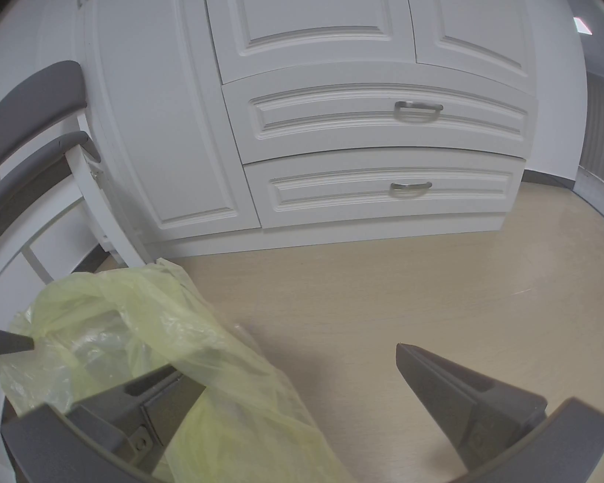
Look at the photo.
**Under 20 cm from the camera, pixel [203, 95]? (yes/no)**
no

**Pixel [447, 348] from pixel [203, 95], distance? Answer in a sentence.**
The distance separating pixel [447, 348] and pixel [203, 95] is roughly 69.7 cm.

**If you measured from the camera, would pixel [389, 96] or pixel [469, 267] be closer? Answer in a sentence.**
Of pixel [469, 267] and pixel [389, 96], the one nearer the lens is pixel [389, 96].

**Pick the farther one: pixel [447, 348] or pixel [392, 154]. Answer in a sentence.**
When pixel [447, 348] and pixel [392, 154] are compared by camera distance, the farther is pixel [392, 154].

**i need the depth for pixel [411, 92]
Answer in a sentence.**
The distance from the camera to pixel [411, 92] comes out to 30.0 cm.

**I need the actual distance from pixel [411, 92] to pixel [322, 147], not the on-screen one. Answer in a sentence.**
A string stretched from pixel [411, 92] to pixel [322, 147] would measure 22.5 cm.

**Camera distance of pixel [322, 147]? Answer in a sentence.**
Seen from the camera, pixel [322, 147] lies at a depth of 39.1 cm.

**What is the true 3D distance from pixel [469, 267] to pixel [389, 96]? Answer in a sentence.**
The real-world distance between pixel [469, 267] and pixel [389, 96] is approximately 45.0 cm.

